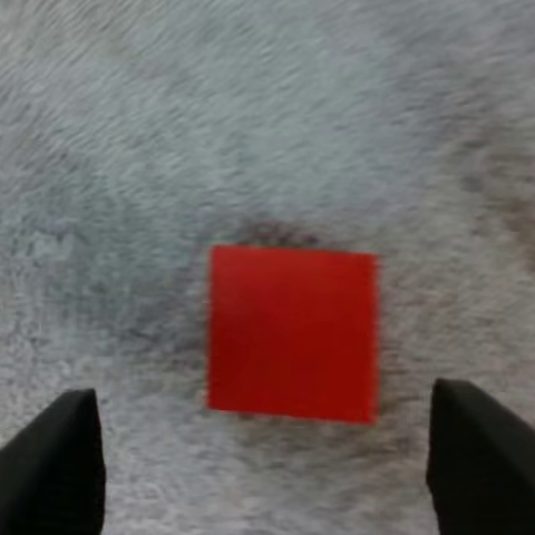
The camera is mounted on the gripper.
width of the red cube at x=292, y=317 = 39 mm
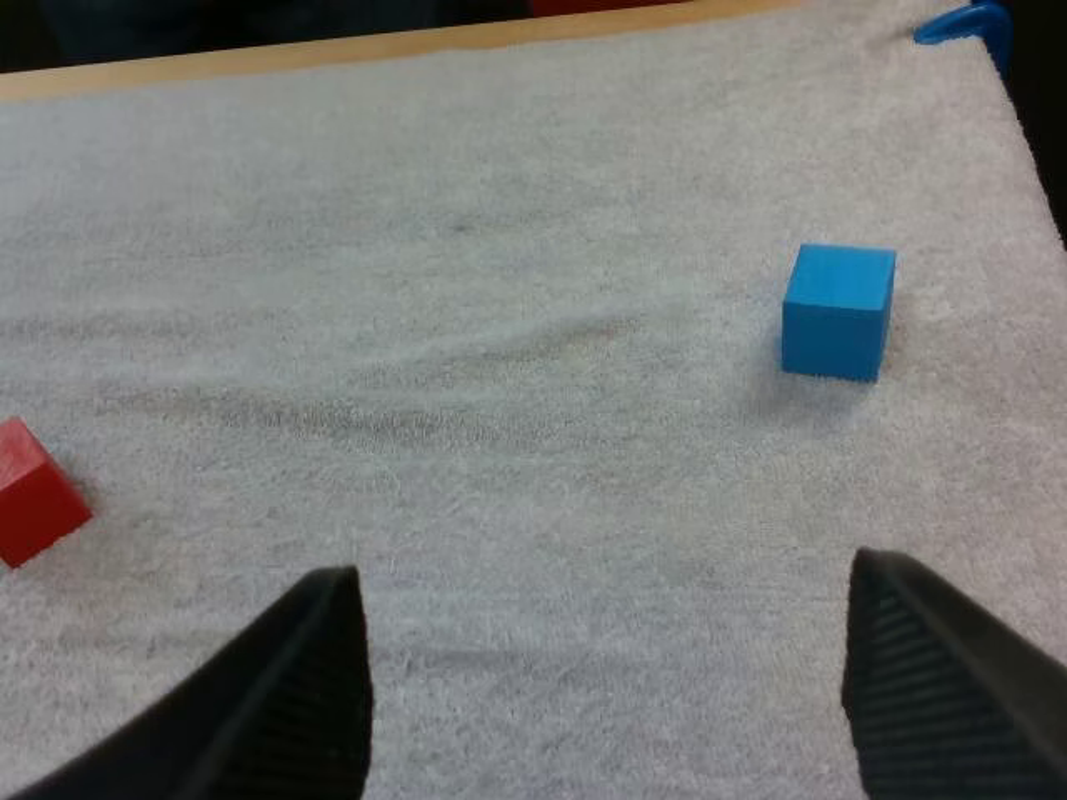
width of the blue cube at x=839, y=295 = 41 mm
